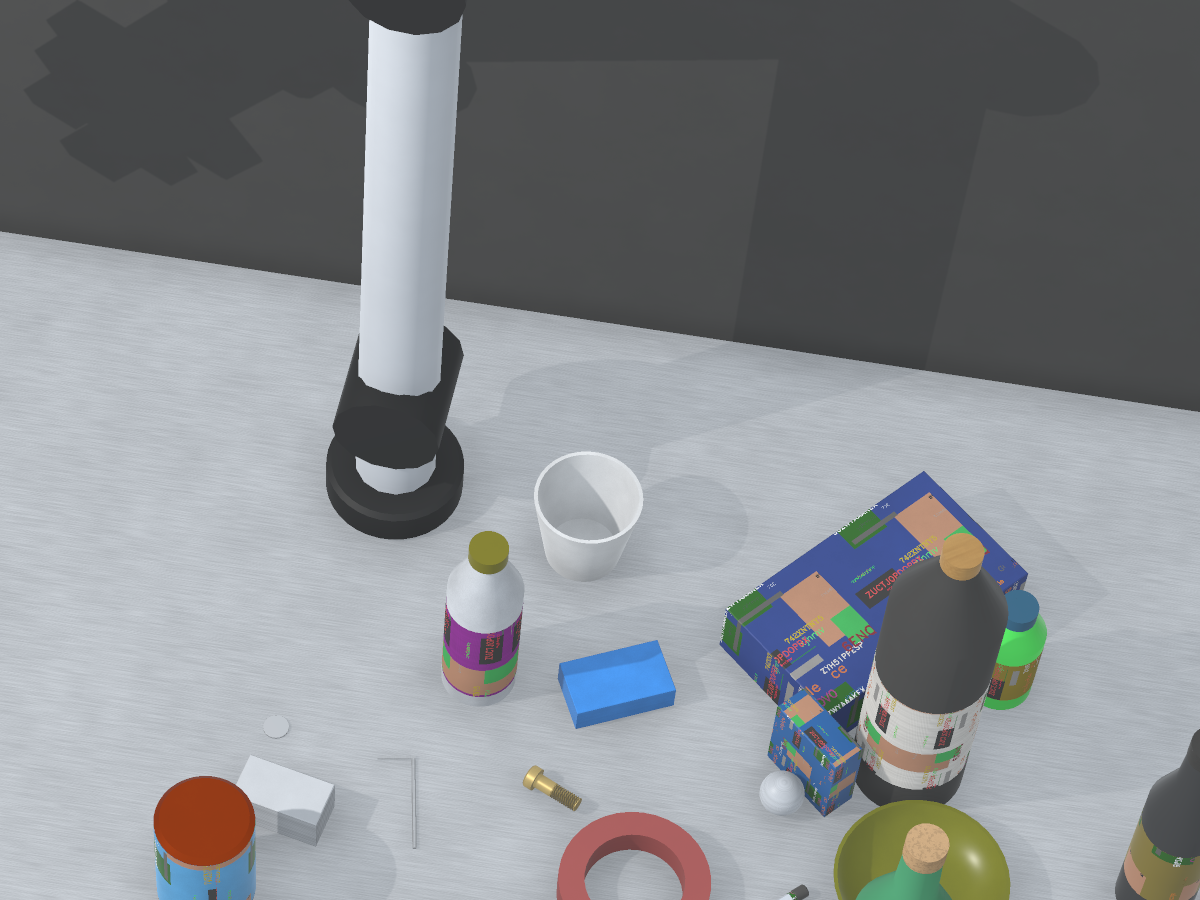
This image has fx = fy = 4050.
1. Measure the ball at [782, 793] to the block at [287, 799], straight line.
around 0.38 meters
2. Let me know the depth of the ball at [782, 793].
around 3.08 meters
3. farther from camera: the spot at [845, 360] than the spot at [945, 552]? Reply YES or NO.
YES
